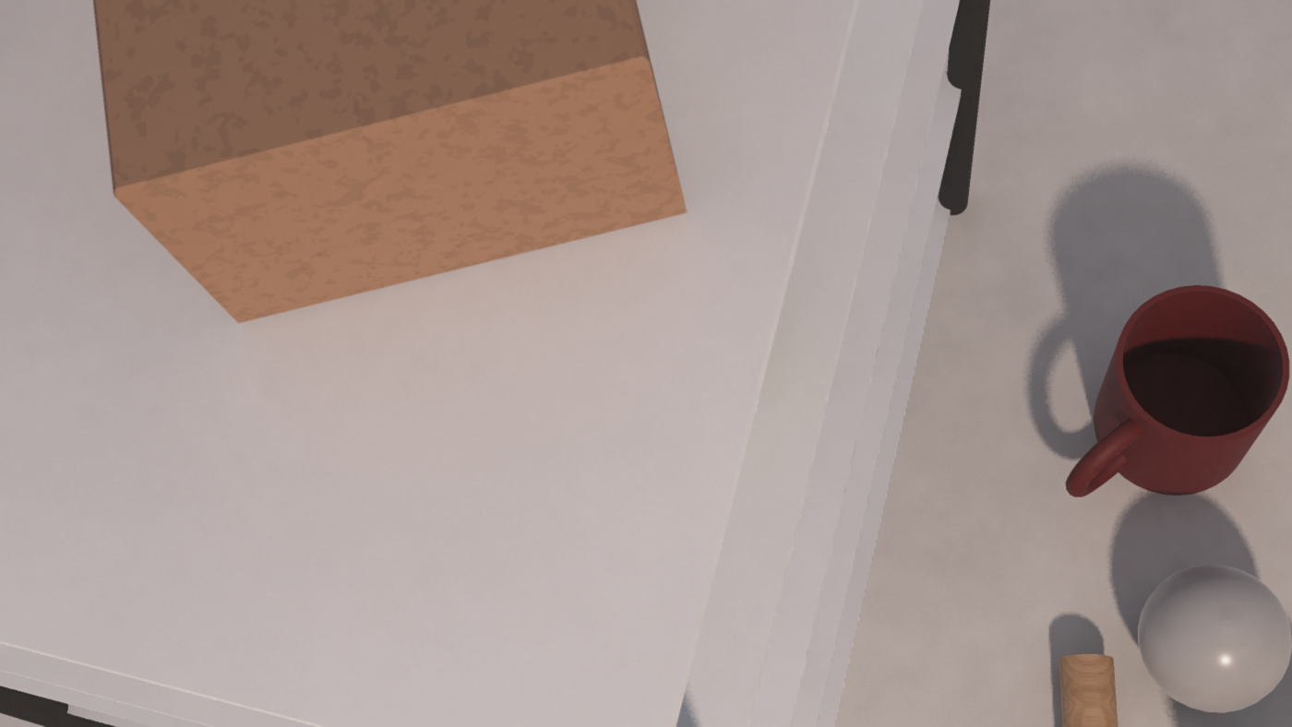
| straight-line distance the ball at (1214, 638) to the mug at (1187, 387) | 0.150 m. |
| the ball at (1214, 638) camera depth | 0.750 m. |
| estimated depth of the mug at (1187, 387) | 0.852 m. |
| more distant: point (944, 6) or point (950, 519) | Point (950, 519). |
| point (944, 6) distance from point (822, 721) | 0.352 m. |
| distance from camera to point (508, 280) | 0.342 m. |
